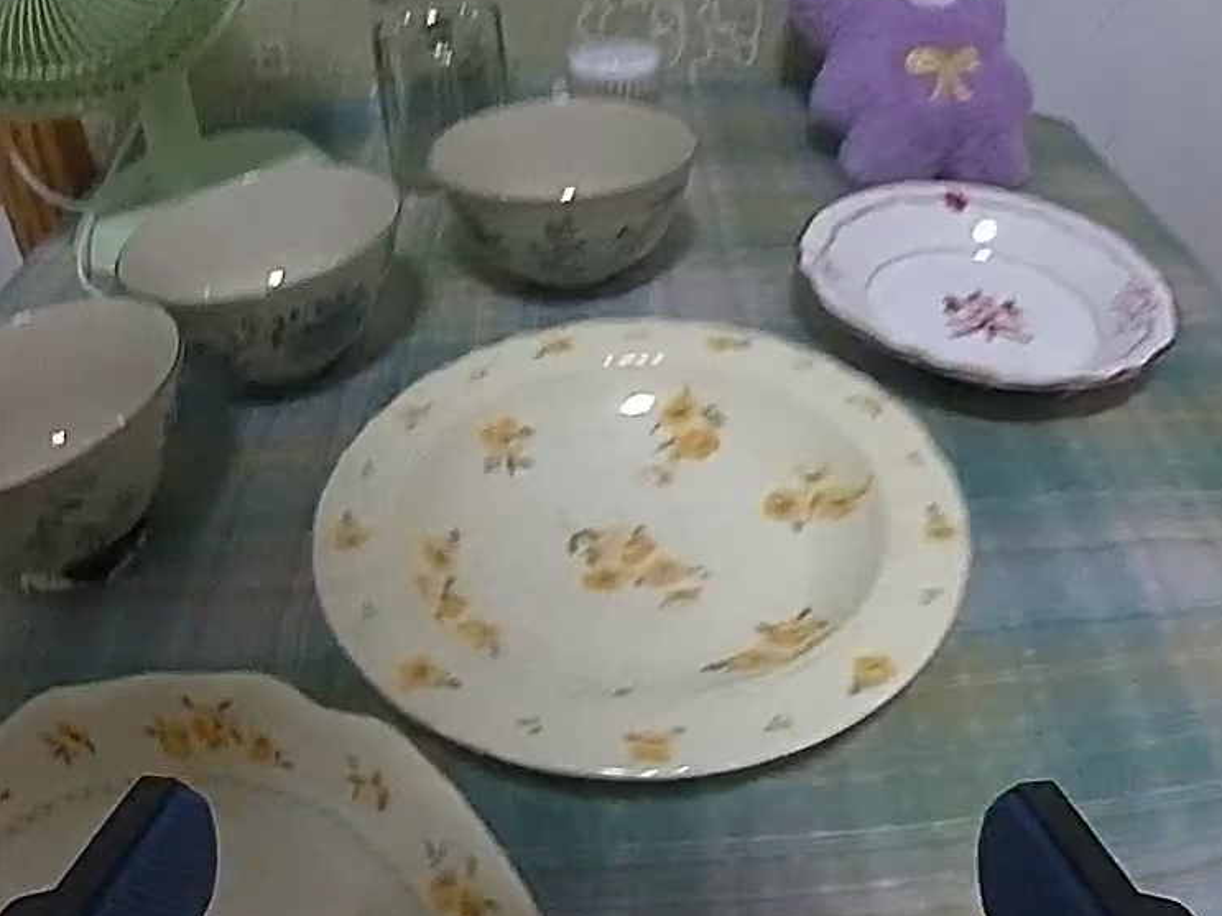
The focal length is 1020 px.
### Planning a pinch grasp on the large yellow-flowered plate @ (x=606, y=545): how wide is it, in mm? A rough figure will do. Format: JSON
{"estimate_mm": 205}

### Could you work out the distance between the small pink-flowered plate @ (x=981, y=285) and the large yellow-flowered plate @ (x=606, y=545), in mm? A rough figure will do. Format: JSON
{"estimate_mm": 252}

